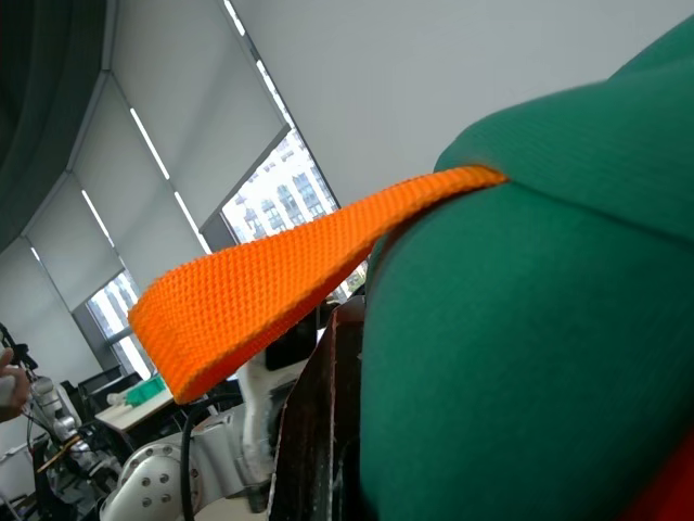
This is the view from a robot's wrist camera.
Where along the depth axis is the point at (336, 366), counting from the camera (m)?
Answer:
0.068
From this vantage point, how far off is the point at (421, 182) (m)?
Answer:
0.061
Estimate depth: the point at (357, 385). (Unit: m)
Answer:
0.066
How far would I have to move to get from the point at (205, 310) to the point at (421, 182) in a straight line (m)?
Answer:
0.036
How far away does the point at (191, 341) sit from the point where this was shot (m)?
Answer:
0.066
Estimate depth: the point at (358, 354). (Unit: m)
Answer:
0.069
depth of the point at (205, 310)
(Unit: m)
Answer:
0.062
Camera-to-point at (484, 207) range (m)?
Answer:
0.056
